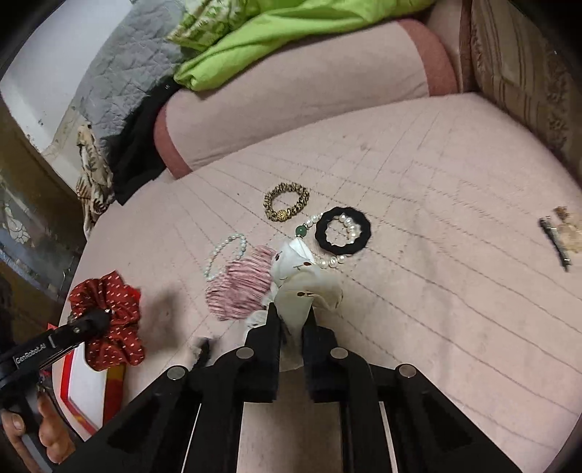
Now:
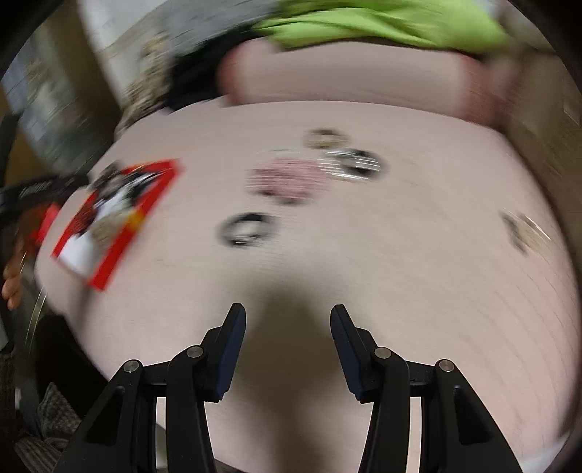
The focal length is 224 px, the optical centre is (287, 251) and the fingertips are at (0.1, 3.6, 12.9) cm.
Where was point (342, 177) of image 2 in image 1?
[319, 265]
